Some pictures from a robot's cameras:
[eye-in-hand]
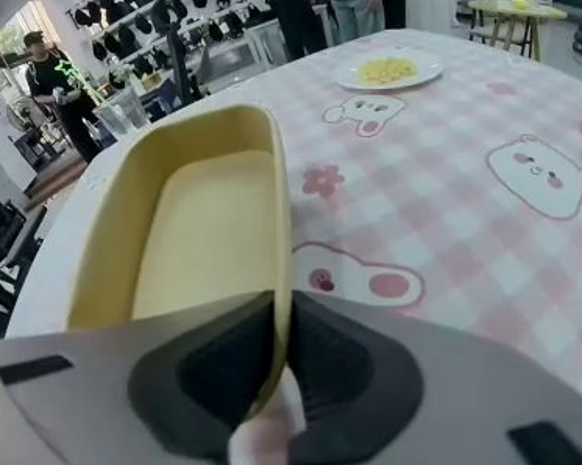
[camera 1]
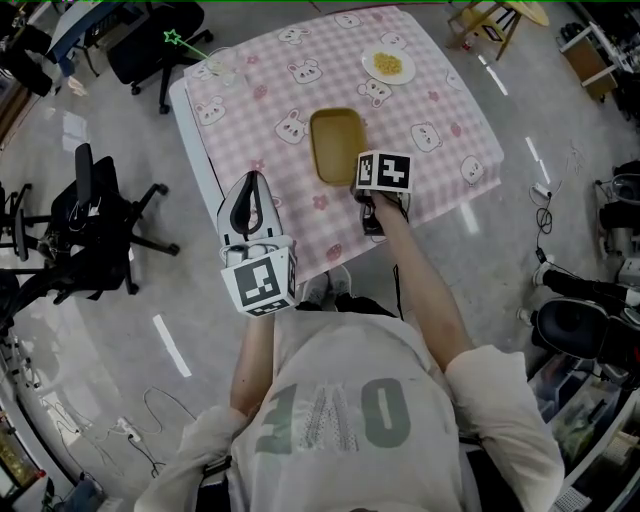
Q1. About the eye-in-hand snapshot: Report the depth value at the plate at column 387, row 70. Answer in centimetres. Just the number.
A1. 26.9

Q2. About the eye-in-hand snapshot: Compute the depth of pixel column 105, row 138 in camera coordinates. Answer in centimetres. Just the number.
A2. 159.3

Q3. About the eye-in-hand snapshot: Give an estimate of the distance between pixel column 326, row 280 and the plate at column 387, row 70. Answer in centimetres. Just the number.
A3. 30.3

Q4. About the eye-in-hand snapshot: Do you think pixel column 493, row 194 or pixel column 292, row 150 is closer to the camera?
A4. pixel column 493, row 194

